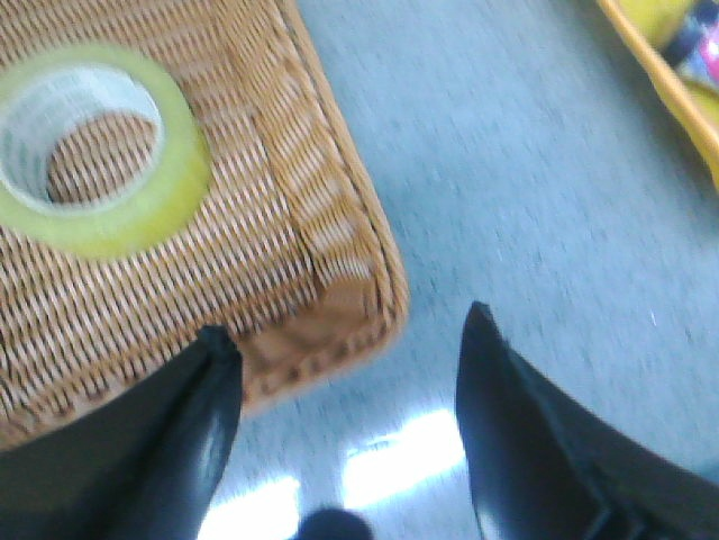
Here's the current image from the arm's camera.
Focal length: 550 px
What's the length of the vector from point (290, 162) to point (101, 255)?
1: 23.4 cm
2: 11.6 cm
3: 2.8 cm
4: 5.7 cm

2

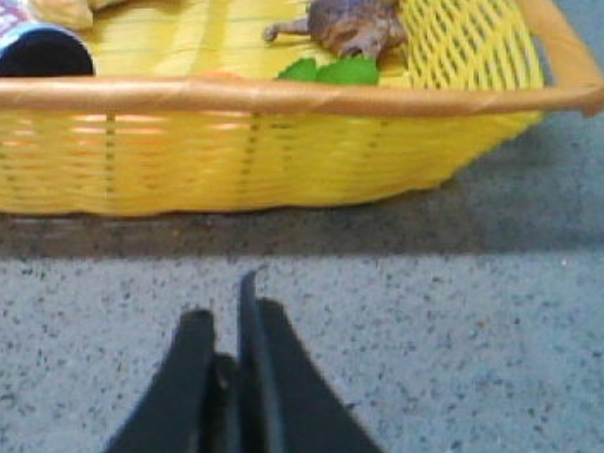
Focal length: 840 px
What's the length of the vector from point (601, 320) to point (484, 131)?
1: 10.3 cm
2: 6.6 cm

2

